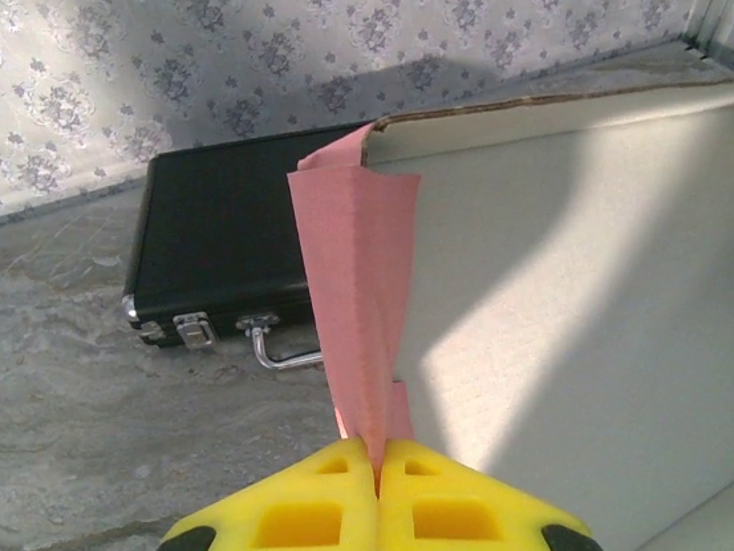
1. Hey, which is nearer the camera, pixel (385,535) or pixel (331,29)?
Pixel (385,535).
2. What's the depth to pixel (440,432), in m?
0.121 metres.
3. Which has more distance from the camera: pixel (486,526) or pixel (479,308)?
Pixel (479,308).
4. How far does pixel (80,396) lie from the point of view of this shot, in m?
0.426 metres.
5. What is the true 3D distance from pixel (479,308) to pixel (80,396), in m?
0.414 metres.
